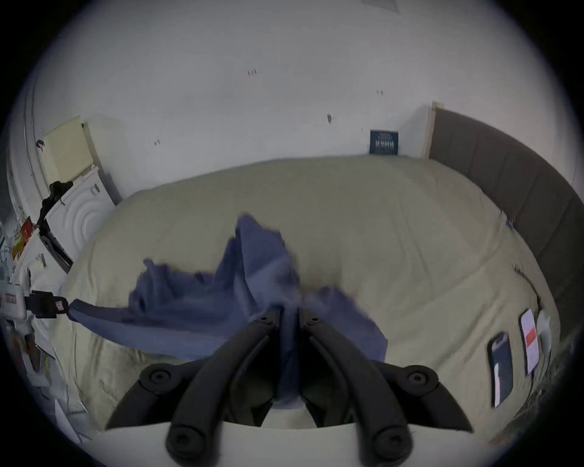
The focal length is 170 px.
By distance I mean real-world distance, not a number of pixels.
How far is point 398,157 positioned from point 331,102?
17.54 inches

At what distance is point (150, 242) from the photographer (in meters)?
0.423

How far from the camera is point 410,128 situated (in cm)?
70.2

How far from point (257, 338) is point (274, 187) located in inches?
21.26

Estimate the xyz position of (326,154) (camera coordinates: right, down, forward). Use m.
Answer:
(0.181, -0.421, 0.842)

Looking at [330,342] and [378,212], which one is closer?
[330,342]

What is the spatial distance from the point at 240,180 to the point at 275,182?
0.172 meters

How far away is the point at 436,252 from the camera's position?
0.285m

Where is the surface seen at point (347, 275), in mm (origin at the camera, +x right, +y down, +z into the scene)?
(97, 73, 290)

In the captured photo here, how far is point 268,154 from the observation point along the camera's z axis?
2.758 feet

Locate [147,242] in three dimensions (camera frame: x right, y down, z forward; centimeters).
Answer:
(-46.2, 2.7, 42.6)

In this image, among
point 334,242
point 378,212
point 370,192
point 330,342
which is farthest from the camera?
point 370,192

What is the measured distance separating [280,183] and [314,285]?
41.4 cm

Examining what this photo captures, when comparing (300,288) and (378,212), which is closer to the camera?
(300,288)

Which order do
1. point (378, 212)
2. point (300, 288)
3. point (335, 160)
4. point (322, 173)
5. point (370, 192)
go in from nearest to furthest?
point (300, 288) < point (378, 212) < point (370, 192) < point (322, 173) < point (335, 160)

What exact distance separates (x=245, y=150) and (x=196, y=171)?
336 mm

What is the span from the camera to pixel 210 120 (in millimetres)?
700

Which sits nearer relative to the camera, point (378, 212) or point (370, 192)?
point (378, 212)

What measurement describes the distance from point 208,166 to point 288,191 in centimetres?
62.6

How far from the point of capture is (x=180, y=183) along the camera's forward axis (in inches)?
32.12

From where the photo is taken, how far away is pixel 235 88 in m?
0.600

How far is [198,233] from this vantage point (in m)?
0.427

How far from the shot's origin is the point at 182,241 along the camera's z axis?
1.339 ft
